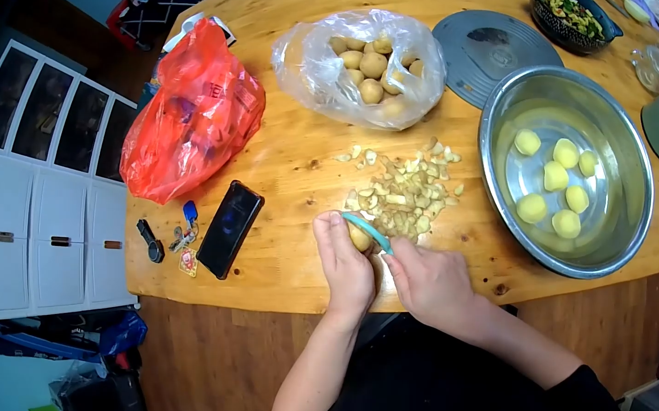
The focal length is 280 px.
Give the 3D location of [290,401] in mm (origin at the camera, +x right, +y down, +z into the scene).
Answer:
(-67, 281, 339)

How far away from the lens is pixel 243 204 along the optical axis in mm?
497

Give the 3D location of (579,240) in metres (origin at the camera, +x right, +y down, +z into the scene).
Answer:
(0.385, 0.042, 0.311)

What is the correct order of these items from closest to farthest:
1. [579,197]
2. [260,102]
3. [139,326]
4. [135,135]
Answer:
1. [579,197]
2. [135,135]
3. [260,102]
4. [139,326]

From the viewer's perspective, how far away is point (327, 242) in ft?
1.145

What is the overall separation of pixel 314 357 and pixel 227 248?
256 mm

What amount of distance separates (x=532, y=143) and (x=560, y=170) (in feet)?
0.193

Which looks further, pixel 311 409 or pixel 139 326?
pixel 139 326

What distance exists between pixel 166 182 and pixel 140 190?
6.8 centimetres

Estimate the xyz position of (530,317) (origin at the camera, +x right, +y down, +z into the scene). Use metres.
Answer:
(0.870, 0.476, 0.938)

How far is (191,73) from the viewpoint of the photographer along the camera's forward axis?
15.35 inches

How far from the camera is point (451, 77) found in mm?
422

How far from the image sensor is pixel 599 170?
0.303m

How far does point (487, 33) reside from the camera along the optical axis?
1.401ft

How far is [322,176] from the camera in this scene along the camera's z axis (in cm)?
46.4

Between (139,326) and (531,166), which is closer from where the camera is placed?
(531,166)

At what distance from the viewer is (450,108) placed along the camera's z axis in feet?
1.374

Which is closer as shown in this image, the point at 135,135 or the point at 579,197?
the point at 579,197

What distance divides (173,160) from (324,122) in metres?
0.280

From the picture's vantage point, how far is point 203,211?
52.6cm

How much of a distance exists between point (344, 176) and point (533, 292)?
352 mm

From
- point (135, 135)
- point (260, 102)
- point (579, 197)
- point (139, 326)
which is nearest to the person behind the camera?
point (579, 197)

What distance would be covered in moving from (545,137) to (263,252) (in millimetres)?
513
